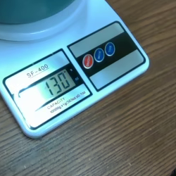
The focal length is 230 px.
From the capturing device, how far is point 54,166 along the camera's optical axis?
0.20m

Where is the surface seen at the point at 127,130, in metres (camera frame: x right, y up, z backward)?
(0.038, -0.043, -0.232)

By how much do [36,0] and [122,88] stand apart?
0.13m

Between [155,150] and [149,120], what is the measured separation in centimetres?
3.1

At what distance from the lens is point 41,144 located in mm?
210

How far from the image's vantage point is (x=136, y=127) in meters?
0.24

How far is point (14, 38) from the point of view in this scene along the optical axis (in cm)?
21.4

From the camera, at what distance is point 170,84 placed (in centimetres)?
26.5

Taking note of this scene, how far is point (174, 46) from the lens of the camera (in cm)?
28.8

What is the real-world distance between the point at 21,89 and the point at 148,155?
13.8 centimetres

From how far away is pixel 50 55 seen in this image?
22.5 centimetres

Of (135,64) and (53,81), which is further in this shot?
(135,64)

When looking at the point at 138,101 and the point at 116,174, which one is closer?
the point at 116,174

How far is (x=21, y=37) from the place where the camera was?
0.21m

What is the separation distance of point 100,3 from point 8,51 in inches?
4.59

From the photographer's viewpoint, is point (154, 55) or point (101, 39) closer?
point (101, 39)

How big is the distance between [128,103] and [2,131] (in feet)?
0.43

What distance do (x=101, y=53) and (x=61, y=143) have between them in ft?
0.33

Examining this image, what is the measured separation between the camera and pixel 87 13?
0.25 meters

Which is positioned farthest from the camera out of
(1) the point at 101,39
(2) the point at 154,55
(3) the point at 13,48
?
(2) the point at 154,55

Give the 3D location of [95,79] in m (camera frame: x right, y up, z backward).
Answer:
(0.007, 0.008, -0.230)

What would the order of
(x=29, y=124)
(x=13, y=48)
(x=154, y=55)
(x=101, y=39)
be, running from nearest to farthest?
(x=29, y=124), (x=13, y=48), (x=101, y=39), (x=154, y=55)

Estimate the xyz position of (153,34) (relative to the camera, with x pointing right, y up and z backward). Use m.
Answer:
(0.079, 0.065, -0.290)
